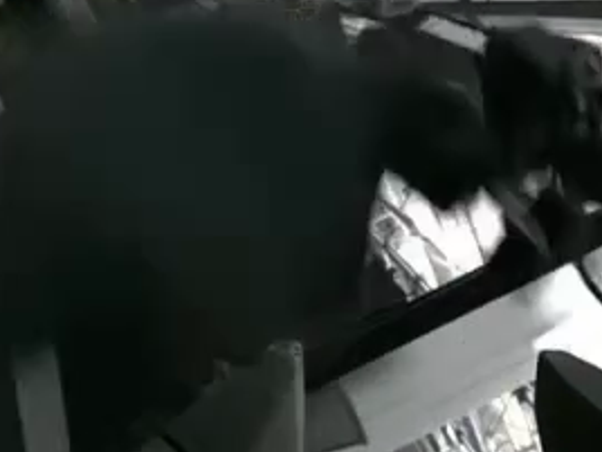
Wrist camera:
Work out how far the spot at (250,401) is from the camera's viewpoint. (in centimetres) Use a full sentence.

From where the picture was taken, the spot at (250,401) is about 8 centimetres away.

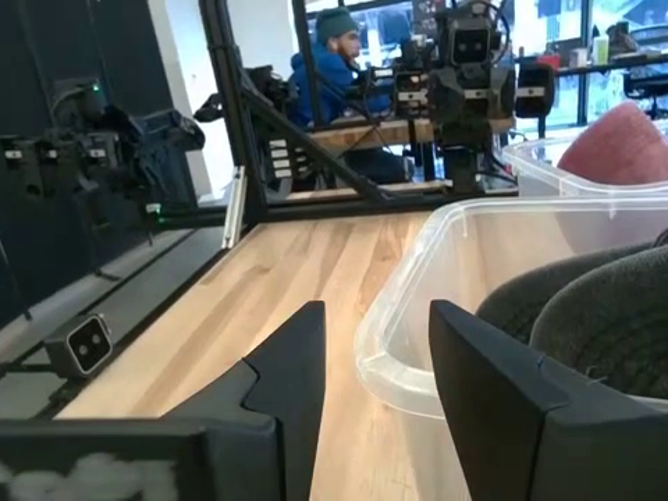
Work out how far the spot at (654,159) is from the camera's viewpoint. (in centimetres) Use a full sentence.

From where the picture was taken, the spot at (654,159) is about 35 centimetres away.

